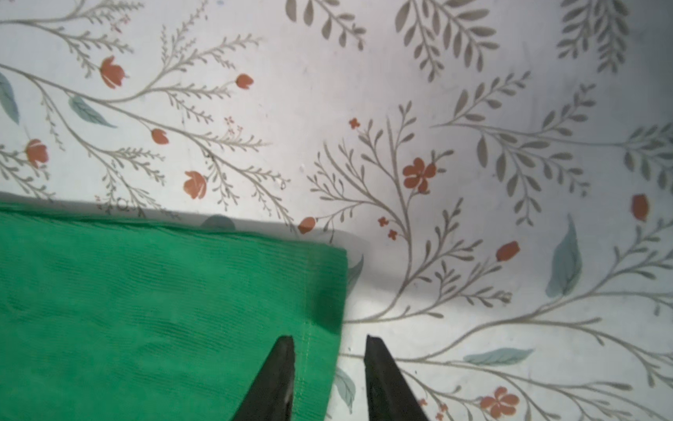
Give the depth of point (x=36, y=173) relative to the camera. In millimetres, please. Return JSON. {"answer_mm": 121}
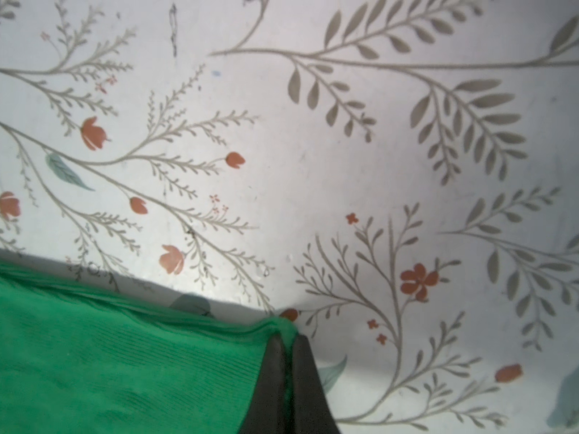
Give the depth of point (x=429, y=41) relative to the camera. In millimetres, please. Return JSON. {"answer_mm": 77}
